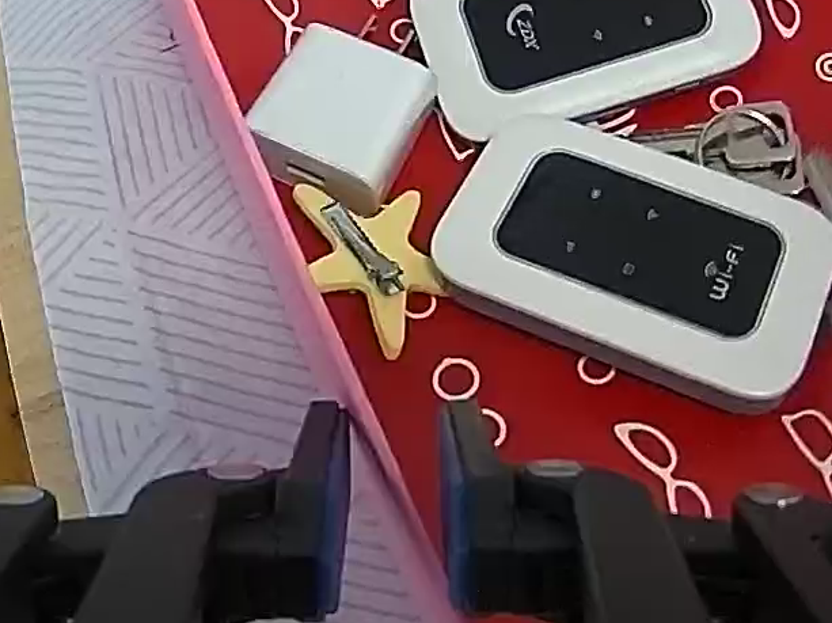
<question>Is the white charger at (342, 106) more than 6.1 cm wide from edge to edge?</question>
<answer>no</answer>
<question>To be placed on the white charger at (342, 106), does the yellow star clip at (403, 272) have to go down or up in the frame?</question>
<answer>up</answer>
